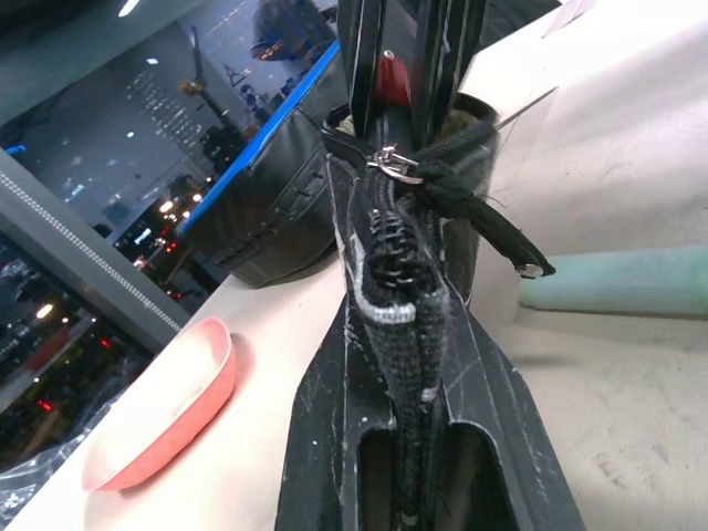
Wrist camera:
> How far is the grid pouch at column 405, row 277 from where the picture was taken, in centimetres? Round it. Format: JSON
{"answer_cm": 6}
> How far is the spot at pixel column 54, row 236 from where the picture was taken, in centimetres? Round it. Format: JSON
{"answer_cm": 93}
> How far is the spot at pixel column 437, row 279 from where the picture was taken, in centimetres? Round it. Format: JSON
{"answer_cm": 6}
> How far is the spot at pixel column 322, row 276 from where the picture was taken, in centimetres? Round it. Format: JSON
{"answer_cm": 40}
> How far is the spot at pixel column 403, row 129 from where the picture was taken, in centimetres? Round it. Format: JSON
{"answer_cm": 10}
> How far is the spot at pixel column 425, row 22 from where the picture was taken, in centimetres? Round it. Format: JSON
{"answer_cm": 8}
